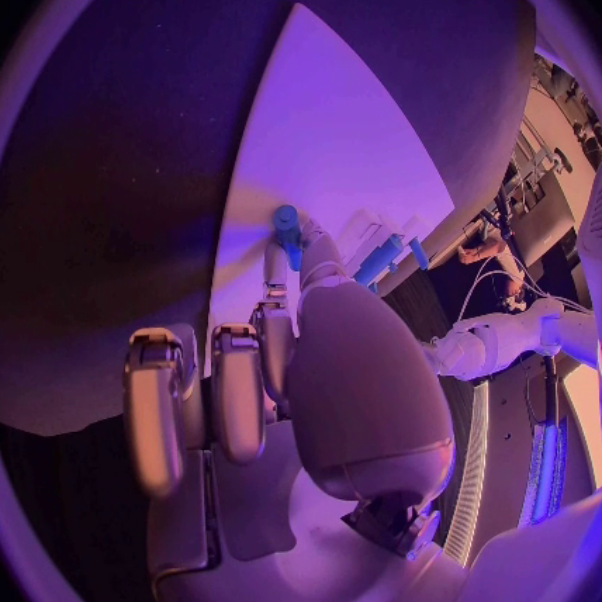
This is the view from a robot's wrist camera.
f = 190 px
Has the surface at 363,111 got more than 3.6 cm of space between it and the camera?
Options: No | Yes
Yes
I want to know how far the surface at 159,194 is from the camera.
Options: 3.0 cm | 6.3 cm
6.3 cm
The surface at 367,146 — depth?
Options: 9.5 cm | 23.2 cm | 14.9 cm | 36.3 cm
9.5 cm
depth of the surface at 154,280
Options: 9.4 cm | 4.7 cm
9.4 cm
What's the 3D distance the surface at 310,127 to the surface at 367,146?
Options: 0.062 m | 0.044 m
0.044 m
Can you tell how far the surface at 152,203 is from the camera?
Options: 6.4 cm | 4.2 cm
6.4 cm
